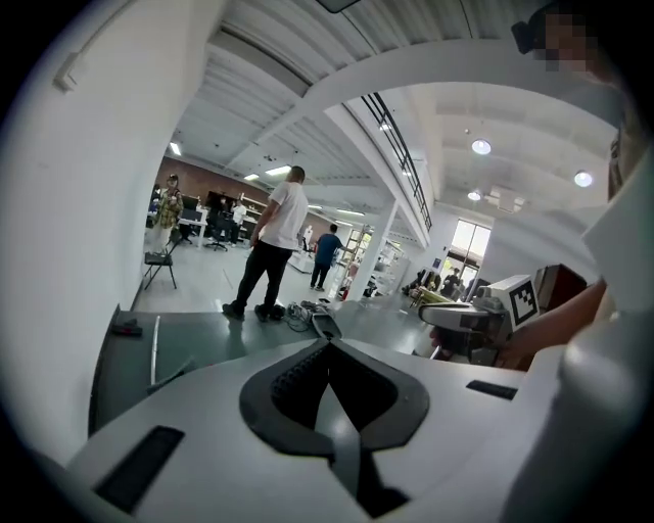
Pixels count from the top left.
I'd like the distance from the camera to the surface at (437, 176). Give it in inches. 201.4
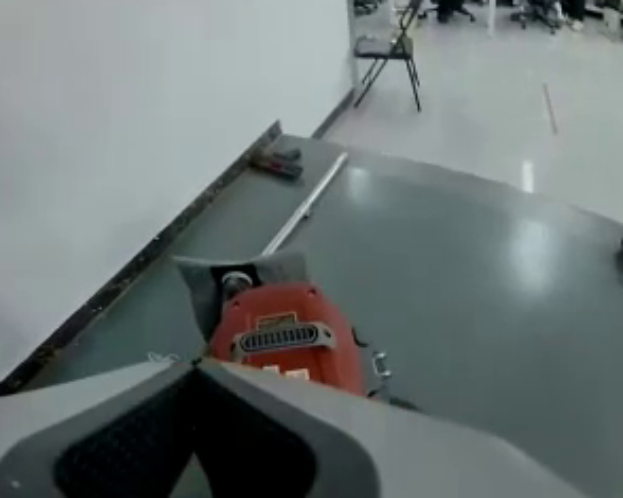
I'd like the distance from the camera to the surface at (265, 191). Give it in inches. 52.3
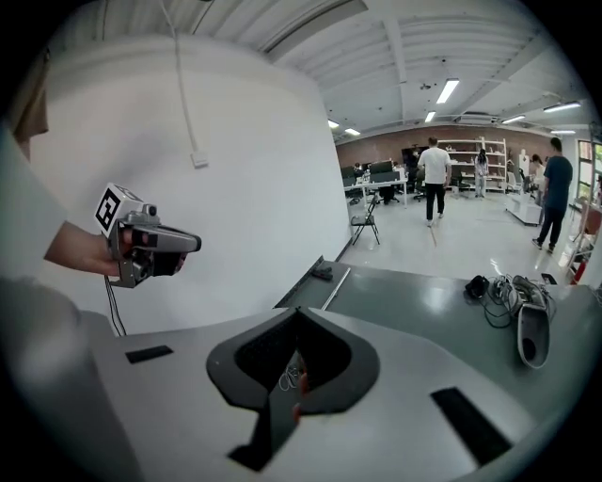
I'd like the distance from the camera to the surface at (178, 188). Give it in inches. 24.1
